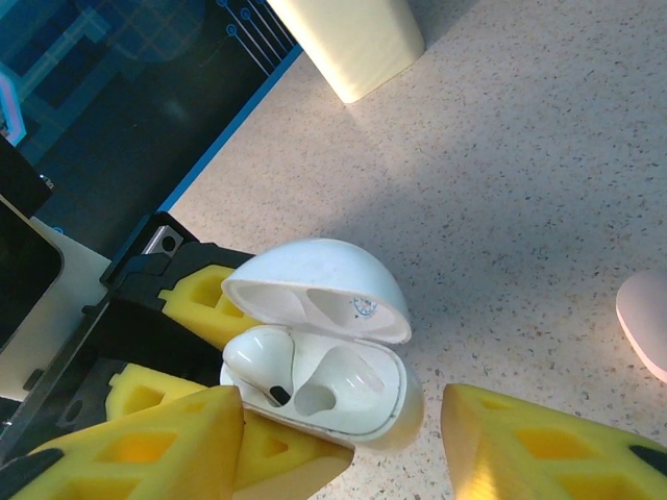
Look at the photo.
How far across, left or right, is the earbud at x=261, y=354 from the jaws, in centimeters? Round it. Close to 2 cm left.
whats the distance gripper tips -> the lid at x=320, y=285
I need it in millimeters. 31 mm away.
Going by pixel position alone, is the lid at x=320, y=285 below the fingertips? No.
